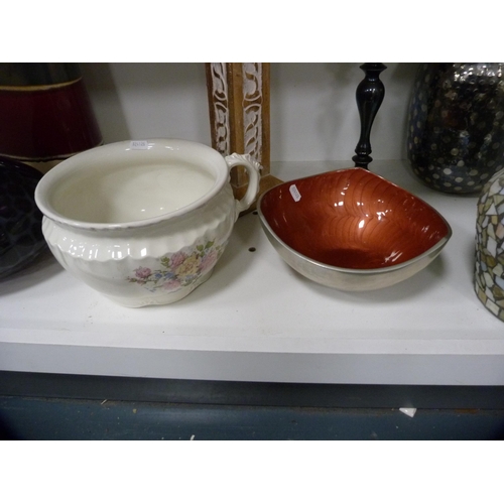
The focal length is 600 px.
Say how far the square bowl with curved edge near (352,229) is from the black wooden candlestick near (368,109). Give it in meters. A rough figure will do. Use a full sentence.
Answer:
Measured in 3D, the distance from the square bowl with curved edge near (352,229) to the black wooden candlestick near (368,109) is 0.17 m.
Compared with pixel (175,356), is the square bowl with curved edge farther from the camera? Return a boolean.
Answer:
True
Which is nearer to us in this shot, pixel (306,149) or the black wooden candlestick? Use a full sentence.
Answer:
Between pixel (306,149) and the black wooden candlestick, the lens is nearest to the black wooden candlestick.
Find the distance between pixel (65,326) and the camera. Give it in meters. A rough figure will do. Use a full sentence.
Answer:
In camera coordinates, pixel (65,326) has a depth of 0.70 m.
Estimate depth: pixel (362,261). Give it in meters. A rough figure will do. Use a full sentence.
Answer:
The depth of pixel (362,261) is 0.77 m.
